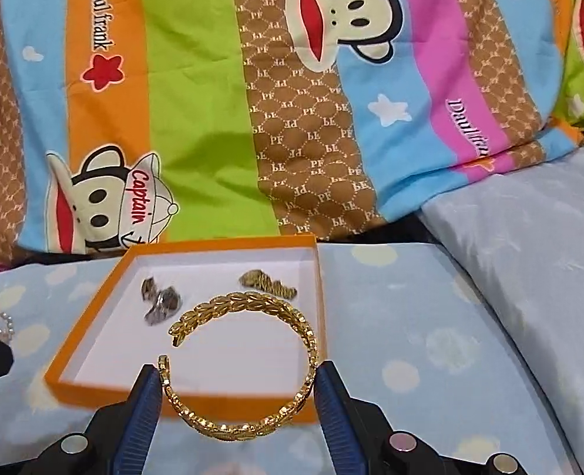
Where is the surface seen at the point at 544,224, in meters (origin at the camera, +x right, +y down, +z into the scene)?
(0.304, -0.026, 0.360)

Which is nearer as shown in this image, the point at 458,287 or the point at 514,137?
the point at 458,287

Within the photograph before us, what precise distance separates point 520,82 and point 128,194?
69.6 centimetres

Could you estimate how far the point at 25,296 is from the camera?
0.354 m

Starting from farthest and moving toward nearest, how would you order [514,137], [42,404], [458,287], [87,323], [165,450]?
[514,137] → [458,287] → [87,323] → [42,404] → [165,450]

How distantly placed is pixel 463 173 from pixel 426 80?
17.3cm

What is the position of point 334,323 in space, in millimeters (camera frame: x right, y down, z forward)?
(37, 71, 301)

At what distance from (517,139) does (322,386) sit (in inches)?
22.82

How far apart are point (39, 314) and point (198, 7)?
496 millimetres

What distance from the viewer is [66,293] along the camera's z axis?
35.4 cm

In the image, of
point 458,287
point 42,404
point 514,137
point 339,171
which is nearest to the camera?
point 42,404

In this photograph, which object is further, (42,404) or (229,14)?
(229,14)

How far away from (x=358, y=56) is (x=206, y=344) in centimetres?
47.1

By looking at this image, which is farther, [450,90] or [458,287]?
[450,90]

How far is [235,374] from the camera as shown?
25.6 centimetres

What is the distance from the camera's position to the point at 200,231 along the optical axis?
480mm

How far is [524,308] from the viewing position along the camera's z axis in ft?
0.828

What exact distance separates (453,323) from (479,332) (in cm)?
2.5

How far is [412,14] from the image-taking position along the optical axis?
0.502 metres

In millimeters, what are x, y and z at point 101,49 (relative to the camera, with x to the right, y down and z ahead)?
(-283, -310, 466)

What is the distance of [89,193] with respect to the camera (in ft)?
1.503

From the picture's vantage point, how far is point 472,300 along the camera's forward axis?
0.315 metres

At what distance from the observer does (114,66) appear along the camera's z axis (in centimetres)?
47.4
